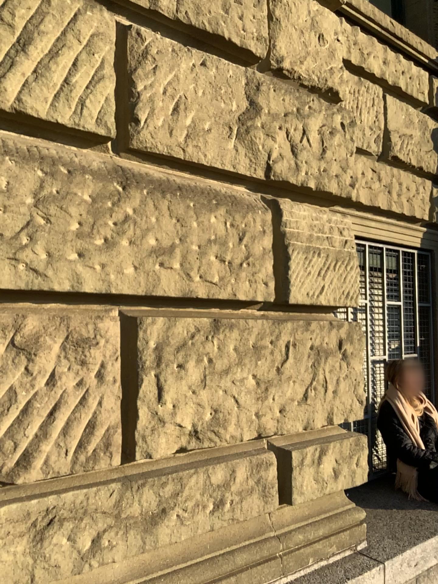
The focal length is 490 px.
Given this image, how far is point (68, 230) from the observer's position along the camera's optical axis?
4.61 feet

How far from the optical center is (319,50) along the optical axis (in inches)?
90.4

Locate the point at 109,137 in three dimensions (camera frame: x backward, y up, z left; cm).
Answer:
(-157, 48, 35)

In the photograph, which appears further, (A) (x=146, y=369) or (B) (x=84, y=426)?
(A) (x=146, y=369)

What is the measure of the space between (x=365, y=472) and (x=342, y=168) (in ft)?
4.64

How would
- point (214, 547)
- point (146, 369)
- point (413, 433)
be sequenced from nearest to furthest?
point (146, 369) → point (214, 547) → point (413, 433)

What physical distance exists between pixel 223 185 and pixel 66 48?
0.70 m

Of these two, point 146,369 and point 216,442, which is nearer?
point 146,369

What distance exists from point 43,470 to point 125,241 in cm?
69

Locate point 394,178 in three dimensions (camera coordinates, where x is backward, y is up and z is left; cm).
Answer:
(-319, 70, -115)

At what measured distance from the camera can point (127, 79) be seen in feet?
5.28

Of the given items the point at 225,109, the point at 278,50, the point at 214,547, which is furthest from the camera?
the point at 278,50

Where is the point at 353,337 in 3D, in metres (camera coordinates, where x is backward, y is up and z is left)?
(-2.18, -0.23, -0.61)

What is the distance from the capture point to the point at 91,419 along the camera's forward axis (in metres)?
1.40

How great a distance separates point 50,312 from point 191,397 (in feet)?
1.81

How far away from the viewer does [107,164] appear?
151cm

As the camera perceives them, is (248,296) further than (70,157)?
Yes

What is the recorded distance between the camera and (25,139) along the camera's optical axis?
1.40m

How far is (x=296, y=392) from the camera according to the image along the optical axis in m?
1.94

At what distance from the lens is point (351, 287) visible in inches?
87.0

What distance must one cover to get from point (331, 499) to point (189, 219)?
1.35m

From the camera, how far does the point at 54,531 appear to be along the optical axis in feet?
4.31

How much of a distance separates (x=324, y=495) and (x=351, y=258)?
104cm
